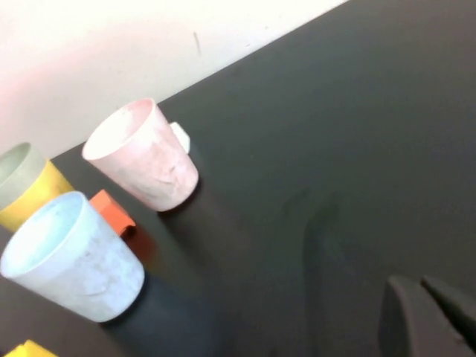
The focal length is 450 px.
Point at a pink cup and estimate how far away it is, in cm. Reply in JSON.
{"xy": [134, 146], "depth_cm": 32.9}
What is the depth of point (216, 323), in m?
0.267
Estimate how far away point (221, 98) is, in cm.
45.5
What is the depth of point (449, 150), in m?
0.265
